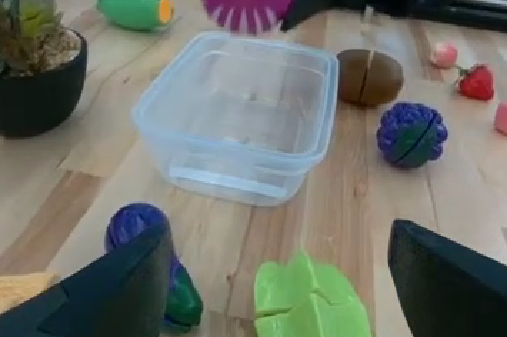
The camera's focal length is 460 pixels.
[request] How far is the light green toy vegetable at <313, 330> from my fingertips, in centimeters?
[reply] 9.5 cm
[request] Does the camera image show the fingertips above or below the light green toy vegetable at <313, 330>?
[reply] Above
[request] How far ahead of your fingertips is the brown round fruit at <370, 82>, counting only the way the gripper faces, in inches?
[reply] 12.2 in
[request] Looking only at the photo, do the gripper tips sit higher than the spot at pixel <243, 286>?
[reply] Yes
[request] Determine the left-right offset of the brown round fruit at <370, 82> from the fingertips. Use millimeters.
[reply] Right by 108 mm
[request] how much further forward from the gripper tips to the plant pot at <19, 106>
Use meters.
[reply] 0.210 m
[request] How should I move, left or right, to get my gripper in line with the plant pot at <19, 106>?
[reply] Left
